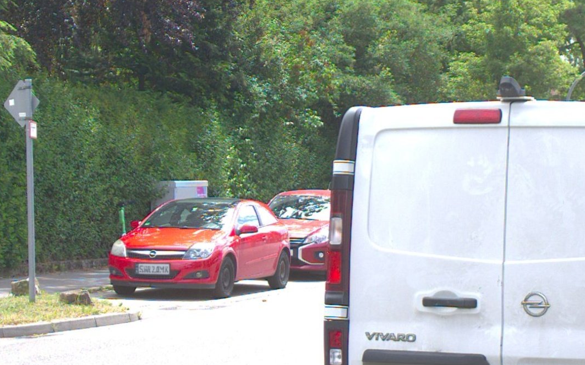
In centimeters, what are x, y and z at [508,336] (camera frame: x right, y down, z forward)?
(100, 70, 871)

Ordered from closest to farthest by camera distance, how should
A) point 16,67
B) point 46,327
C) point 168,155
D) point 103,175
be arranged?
1. point 46,327
2. point 16,67
3. point 103,175
4. point 168,155

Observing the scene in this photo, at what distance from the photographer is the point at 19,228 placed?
29267 mm

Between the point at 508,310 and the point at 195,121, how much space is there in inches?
1169

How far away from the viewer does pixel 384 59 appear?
45.9 metres

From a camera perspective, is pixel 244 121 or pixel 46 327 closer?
pixel 46 327

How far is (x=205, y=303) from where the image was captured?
26001 mm

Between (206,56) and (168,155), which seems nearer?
(168,155)

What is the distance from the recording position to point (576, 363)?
8590mm

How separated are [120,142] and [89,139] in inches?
53.2

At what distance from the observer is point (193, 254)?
26.1m

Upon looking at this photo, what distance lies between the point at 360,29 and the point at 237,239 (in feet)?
65.3

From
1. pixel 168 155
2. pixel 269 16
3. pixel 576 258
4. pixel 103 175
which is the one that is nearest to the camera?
pixel 576 258

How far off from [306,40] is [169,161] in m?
11.4

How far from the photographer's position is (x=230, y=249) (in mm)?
26600

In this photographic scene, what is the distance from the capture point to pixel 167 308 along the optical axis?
2494 centimetres

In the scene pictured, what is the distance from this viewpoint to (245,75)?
1611 inches

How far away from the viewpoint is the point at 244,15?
1603 inches

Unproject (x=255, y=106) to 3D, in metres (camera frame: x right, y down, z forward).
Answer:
(-0.80, -1.63, 40.67)

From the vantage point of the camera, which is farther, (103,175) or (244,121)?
(244,121)

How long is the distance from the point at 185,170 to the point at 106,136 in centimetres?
316

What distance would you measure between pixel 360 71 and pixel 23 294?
21023 mm

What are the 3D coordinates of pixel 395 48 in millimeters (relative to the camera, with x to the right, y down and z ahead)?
(2500, -3235, 45772)
